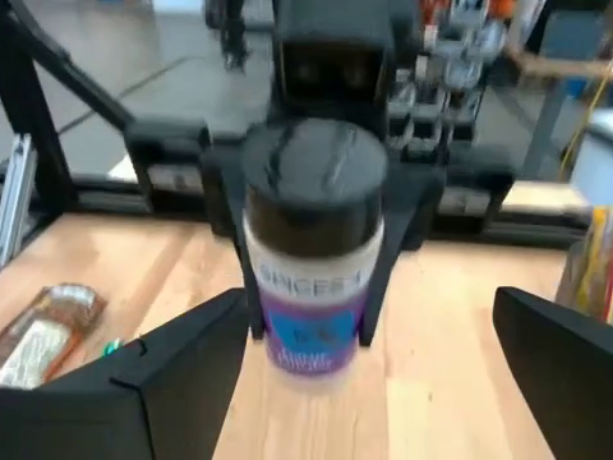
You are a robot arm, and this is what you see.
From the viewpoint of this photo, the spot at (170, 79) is 3.592 meters away.
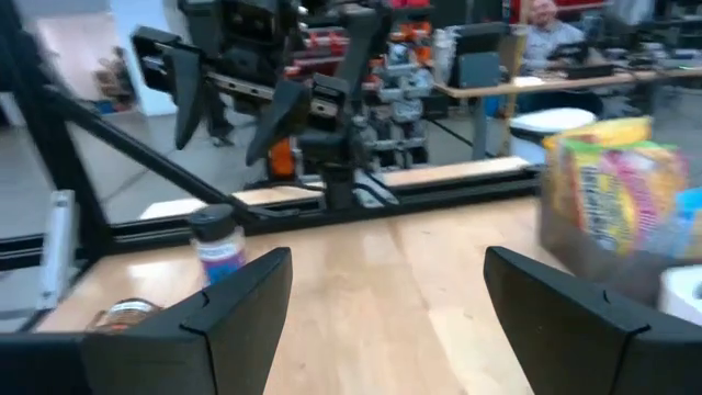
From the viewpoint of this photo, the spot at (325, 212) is 0.541 meters away.
